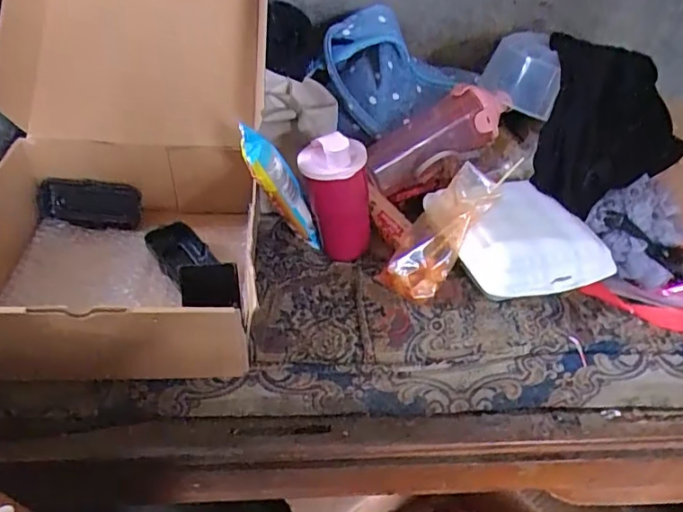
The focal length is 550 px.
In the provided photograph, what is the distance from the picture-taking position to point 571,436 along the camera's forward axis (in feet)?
1.837

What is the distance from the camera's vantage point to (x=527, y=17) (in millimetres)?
953

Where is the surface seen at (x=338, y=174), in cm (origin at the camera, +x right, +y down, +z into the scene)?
(-0.3, -8.8, 59.7)

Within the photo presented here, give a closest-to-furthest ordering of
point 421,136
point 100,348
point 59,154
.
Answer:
1. point 100,348
2. point 59,154
3. point 421,136

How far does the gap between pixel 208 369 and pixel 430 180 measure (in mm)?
396

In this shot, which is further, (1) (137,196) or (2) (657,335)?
(1) (137,196)

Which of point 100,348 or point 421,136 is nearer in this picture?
point 100,348

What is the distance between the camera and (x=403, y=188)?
748 mm

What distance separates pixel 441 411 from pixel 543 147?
15.19 inches

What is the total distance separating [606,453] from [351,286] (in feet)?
1.068

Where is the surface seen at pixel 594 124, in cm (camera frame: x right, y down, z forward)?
(31.4, -16.3, 67.8)

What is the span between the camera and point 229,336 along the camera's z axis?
1.564 feet

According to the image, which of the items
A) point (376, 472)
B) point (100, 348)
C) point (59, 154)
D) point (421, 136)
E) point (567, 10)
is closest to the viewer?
point (100, 348)

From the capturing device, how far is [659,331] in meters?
0.608

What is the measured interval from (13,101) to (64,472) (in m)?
0.579

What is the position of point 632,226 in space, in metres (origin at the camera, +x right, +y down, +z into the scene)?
(0.359, -0.036, 0.674)

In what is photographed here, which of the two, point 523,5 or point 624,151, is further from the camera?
point 523,5

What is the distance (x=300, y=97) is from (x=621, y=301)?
0.485 metres

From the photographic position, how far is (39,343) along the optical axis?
0.477 m

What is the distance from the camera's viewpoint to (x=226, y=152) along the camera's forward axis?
0.651 meters

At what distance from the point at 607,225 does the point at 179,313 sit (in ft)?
1.702

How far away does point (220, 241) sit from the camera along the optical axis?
2.199 feet

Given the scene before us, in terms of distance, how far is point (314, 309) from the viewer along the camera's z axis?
61.6 centimetres
